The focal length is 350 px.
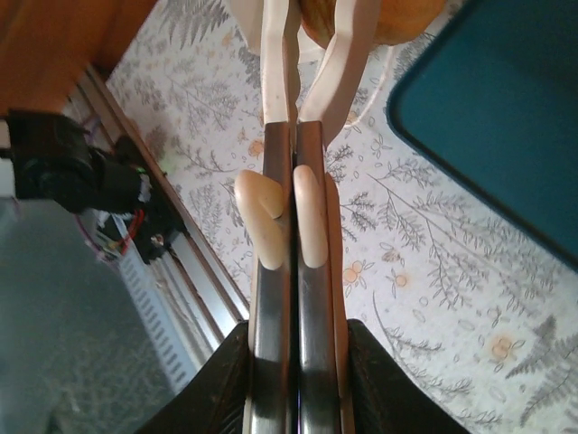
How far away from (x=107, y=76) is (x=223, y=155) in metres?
0.34

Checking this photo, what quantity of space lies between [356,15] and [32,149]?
33.1 centimetres

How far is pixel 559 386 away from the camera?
210 mm

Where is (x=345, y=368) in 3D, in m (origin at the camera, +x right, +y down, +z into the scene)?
(0.012, 0.033, 0.079)

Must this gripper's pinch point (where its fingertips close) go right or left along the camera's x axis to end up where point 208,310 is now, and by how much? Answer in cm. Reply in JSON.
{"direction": "left", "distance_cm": 8.8}

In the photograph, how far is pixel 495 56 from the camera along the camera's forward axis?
0.854 ft

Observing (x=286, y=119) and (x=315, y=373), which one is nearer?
(x=315, y=373)

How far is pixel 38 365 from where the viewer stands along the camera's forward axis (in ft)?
1.68

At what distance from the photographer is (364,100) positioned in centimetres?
31.7

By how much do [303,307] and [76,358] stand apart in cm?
50.5

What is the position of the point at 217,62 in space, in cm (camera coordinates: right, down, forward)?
(-9.1, -19.6, 43.7)

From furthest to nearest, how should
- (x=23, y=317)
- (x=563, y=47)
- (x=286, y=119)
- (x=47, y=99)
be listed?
(x=47, y=99) > (x=23, y=317) > (x=563, y=47) > (x=286, y=119)

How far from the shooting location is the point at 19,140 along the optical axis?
319mm

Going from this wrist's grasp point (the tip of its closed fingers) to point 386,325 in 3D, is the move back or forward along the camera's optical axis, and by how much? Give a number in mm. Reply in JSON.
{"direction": "forward", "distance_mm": 174}

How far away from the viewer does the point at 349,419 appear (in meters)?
0.08

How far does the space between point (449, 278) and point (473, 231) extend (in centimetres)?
3.7

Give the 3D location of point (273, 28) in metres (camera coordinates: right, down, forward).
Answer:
(-0.006, -0.066, 0.121)

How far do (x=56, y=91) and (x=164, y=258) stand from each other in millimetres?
431

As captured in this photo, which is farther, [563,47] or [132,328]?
[132,328]

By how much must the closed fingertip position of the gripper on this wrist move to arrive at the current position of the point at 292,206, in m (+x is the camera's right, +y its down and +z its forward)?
(-0.002, -0.036, 0.000)

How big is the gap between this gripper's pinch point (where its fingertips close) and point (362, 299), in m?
0.20

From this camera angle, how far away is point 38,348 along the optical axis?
0.52 metres

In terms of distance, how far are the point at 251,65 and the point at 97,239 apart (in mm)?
315

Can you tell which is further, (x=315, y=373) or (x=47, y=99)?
(x=47, y=99)

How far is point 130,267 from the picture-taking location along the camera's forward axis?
1.449ft

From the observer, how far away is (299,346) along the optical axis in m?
0.08

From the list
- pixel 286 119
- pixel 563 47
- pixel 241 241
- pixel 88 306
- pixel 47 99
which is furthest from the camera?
pixel 47 99
